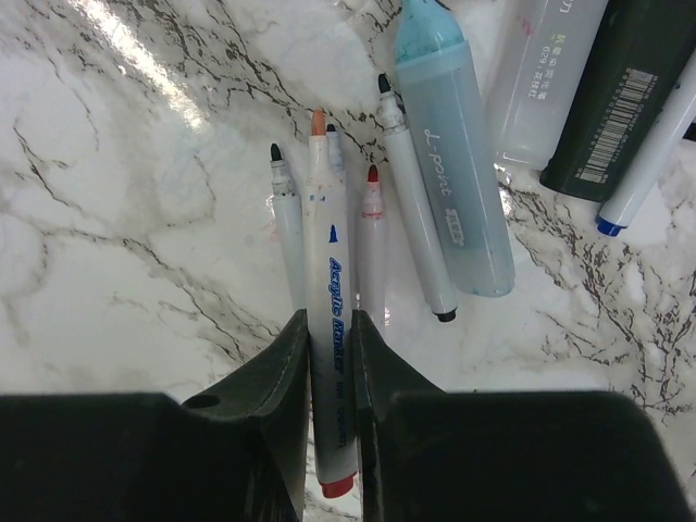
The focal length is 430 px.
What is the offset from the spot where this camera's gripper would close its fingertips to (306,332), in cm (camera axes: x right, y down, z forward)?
(-0.7, 0.0, -2.8)

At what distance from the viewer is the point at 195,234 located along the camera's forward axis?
0.155 meters

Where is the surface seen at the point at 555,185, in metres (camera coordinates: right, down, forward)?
(0.065, -0.025, 0.135)

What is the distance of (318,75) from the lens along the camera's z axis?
133mm

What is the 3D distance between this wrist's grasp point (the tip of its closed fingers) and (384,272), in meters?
0.026

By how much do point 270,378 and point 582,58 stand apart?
4.68 inches

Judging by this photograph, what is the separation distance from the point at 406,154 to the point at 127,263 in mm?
110

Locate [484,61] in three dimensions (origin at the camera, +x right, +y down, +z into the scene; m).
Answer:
(0.041, -0.062, 0.130)

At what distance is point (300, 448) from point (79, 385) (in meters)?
0.137

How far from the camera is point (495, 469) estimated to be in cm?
3.0

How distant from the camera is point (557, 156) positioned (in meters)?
0.131

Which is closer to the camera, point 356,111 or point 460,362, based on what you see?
point 356,111

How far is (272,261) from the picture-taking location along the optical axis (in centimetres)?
15.9

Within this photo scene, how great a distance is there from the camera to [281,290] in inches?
6.43

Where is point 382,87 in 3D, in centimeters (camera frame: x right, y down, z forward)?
(1.0, -5.4, 13.1)

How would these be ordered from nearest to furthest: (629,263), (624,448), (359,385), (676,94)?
1. (624,448)
2. (359,385)
3. (676,94)
4. (629,263)

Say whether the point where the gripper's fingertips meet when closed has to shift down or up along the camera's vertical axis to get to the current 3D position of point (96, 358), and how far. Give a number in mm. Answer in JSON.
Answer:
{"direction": "down", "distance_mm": 20}

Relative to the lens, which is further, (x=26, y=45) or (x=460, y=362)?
(x=460, y=362)

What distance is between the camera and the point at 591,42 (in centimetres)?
11.7

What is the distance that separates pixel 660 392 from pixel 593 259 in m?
0.075

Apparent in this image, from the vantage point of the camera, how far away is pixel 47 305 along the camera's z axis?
0.168 metres

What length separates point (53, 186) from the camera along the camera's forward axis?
149 mm

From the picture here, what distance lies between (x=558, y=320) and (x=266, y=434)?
14.1cm

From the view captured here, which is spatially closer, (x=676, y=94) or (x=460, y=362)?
(x=676, y=94)

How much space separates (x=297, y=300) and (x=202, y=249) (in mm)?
40

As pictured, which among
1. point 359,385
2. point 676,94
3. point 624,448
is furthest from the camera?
point 676,94

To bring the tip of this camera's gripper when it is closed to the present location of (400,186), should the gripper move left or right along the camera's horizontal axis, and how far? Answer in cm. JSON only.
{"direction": "right", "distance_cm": 2.2}
